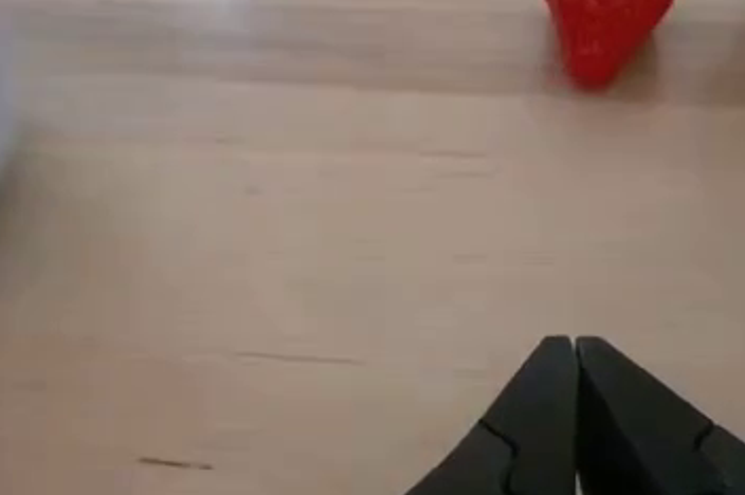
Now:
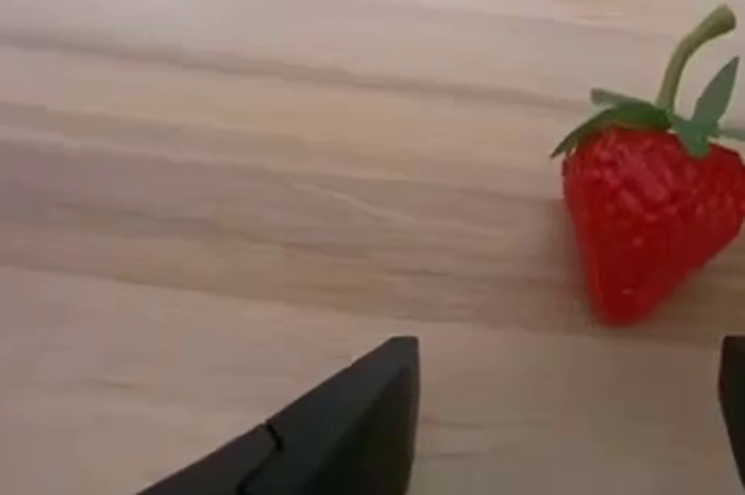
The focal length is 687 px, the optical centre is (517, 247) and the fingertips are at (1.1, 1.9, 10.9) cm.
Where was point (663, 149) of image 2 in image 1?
out of view
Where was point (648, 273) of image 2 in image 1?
[604, 33]
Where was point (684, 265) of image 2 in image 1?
[632, 26]
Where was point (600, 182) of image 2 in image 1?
out of view
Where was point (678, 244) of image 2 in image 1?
[623, 3]
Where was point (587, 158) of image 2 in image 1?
out of view
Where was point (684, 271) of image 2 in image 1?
[634, 33]
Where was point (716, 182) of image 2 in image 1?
out of view
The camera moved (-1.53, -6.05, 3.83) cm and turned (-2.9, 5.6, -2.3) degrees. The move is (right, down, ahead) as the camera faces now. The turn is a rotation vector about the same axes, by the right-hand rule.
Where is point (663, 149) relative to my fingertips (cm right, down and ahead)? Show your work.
In image 1: out of view, so can't triangulate
Estimated depth: about 11.0 cm
Right of the camera = (x - centre x) * depth / focal length = (663 - 517) * 11.0 / 687 = 2.3 cm
Down from the camera = (y - centre y) * depth / focal length = (149 - 247) * 11.0 / 687 = -1.6 cm
Offset = (right, down, depth) - fingertips = (2.3, -1.6, 11.0) - (1.1, 1.9, 10.9) = (1.2, -3.5, 0.1) cm
Between the fingers? no
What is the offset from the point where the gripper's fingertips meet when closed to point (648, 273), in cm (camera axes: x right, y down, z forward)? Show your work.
In image 1: (604, 33)
Lens distortion: small
Corrected for the turn = (604, 33) rotated by (2.9, -5.6, 2.3) degrees = (547, -1)
Parallax in y = -1 - 273 = -274 px
Pixels from centre = -1 - 247 = -248 px
Depth = (focal length * move down - pixels from centre * move ahead) / parallax = (687 * (-6.05) - (-248) * 3.83) / (-274) = (-4156.35 - (-949.84)) / (-274) = -3206.51 / (-274) = 11.7 cm
Right of the camera = (x - centre x) * depth / focal length = (648 - 517) * 11.7 / 687 = 2.2 cm
Down from the camera = (y - centre y) * depth / focal length = (273 - 247) * 11.7 / 687 = 0.4 cm
Offset = (right, down, depth) - fingertips = (2.2, 0.4, 11.7) - (1.1, 1.9, 10.9) = (1.1, -1.5, 0.8) cm
Between the fingers? maybe
